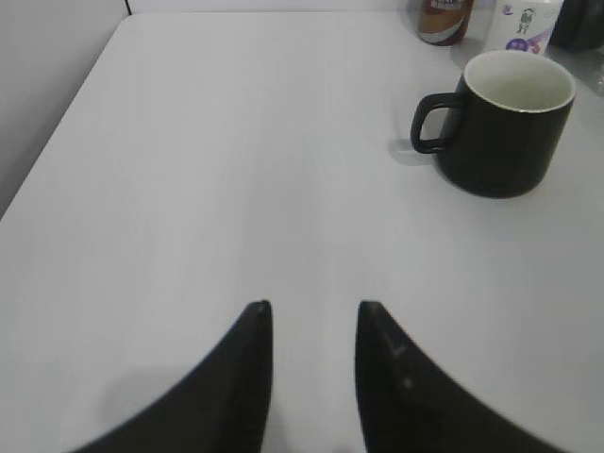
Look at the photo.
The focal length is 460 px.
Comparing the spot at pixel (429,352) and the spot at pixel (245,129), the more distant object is the spot at pixel (245,129).
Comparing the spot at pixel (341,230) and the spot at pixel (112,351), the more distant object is the spot at pixel (341,230).
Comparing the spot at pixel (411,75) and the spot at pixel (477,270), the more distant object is the spot at pixel (411,75).
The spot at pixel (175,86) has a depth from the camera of 50 centimetres.
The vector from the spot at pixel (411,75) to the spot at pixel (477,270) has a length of 26 centimetres.
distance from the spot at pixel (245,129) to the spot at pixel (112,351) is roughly 23 centimetres
